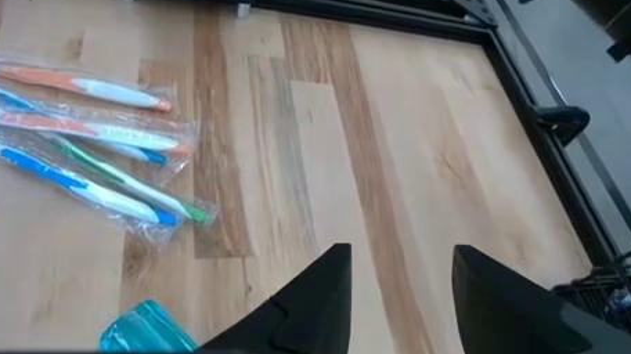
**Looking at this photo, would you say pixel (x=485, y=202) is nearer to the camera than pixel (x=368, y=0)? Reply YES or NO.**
YES.

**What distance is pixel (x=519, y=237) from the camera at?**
~40.0 centimeters.

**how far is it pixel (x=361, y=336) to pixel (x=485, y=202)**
~18.7 centimeters.

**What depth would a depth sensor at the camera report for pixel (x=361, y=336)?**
~30.9 centimeters.

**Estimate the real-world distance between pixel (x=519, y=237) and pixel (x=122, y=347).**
~32.9 centimeters.

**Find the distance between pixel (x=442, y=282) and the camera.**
~35.1 centimeters.

